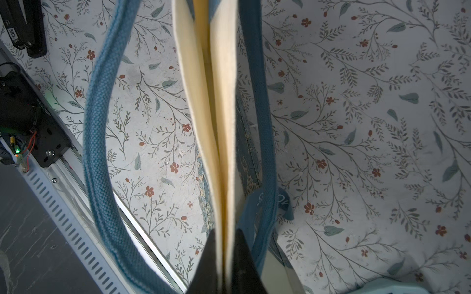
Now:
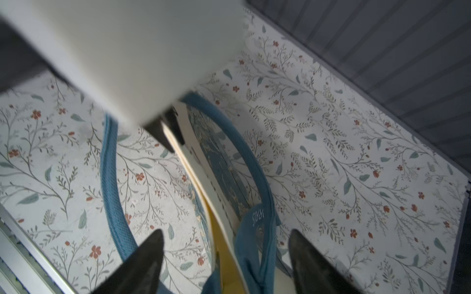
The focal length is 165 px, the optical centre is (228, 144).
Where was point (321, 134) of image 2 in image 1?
[429, 95]
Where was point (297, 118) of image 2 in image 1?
[393, 69]
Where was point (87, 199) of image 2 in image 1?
[140, 144]
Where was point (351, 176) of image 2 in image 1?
[462, 158]
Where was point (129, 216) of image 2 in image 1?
[177, 165]
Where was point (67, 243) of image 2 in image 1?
[127, 180]
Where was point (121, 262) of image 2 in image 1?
[170, 204]
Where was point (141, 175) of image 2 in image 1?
[188, 126]
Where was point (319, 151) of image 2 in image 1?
[418, 119]
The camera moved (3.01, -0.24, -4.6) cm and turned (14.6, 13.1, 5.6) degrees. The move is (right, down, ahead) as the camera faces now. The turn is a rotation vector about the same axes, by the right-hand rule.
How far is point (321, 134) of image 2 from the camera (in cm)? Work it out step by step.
Match in image 1: (429, 95)
Lens distortion: small
With the camera's turn undone = (429, 95) rotated by (-14.6, -13.1, -5.6) degrees = (346, 130)
Disparity in x = 346 - 321 = 25 px
Pixels from centre = 346 - 228 = 118 px
Depth = (focal length × move right - pixels from centre × move ahead) / disparity = (165 × 3.01 - 118 × (-4.6)) / 25 = (496.65 - (-542.8)) / 25 = 1039.45 / 25 = 41.6 cm
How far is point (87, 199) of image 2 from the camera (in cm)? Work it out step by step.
Match in image 1: (140, 144)
Lens distortion: small
With the camera's turn undone = (140, 144) rotated by (-14.6, -13.1, -5.6) degrees = (81, 204)
Disparity in x = 81 - 87 = -6 px, too small to triangulate
Depth ≈ 30.4 cm
